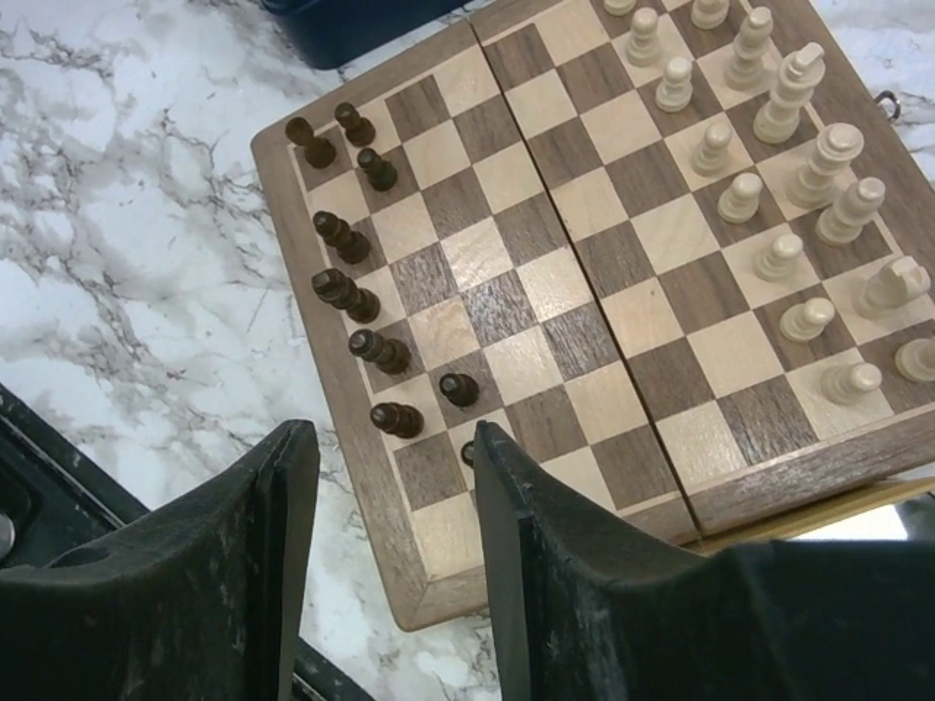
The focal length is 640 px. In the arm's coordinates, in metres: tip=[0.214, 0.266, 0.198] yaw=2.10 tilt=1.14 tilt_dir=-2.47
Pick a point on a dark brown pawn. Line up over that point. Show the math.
Dark brown pawn: at (319, 149)
Going straight down, the gripper lands at: (506, 472)
Error right in the picture ≈ -0.092 m
Error up in the picture ≈ 0.173 m
Picture right, in the arm's axes = (cos(yaw), sin(yaw)) = (cos(2.10), sin(2.10)) = (-0.505, 0.863)
Picture up, in the arm's axes = (-sin(yaw), cos(yaw)) = (-0.863, -0.505)
Move = error right × picture right + error up × picture up = -0.092 × (-0.505, 0.863) + 0.173 × (-0.863, -0.505) = (-0.103, -0.167) m
New position = tip + move = (0.214, 0.266) + (-0.103, -0.167) = (0.111, 0.099) m
Distance to move = √((-0.103)² + (-0.167)²) = 0.196 m
Lined up to begin with (within 0.02 m)? 0.196 ≥ 0.02, so no
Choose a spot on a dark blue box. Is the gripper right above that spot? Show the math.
Dark blue box: at (336, 29)
Going straight down, the gripper lands at: (506, 472)
Error right in the picture ≈ -0.087 m
Error up in the picture ≈ 0.255 m
Picture right, in the arm's axes = (cos(yaw), sin(yaw)) = (cos(2.10), sin(2.10)) = (-0.505, 0.863)
Picture up, in the arm's axes = (-sin(yaw), cos(yaw)) = (-0.863, -0.505)
Move = error right × picture right + error up × picture up = -0.087 × (-0.505, 0.863) + 0.255 × (-0.863, -0.505) = (-0.176, -0.204) m
New position = tip + move = (0.214, 0.266) + (-0.176, -0.204) = (0.038, 0.062) m
Distance to move = √((-0.176)² + (-0.204)²) = 0.269 m
Lined up (within 0.02 m)? 0.269 ≥ 0.02, so no
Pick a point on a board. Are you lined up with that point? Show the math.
Board: at (555, 270)
Going straight down, the gripper lands at: (506, 472)
Error right in the picture ≈ 0.028 m
Error up in the picture ≈ 0.095 m
Picture right, in the arm's axes = (cos(yaw), sin(yaw)) = (cos(2.10), sin(2.10)) = (-0.505, 0.863)
Picture up, in the arm's axes = (-sin(yaw), cos(yaw)) = (-0.863, -0.505)
Move = error right × picture right + error up × picture up = 0.028 × (-0.505, 0.863) + 0.095 × (-0.863, -0.505) = (-0.096, -0.024) m
New position = tip + move = (0.214, 0.266) + (-0.096, -0.024) = (0.118, 0.242) m
Distance to move = √((-0.096)² + (-0.024)²) = 0.099 m
Lined up (within 0.02 m)? 0.099 ≥ 0.02, so no
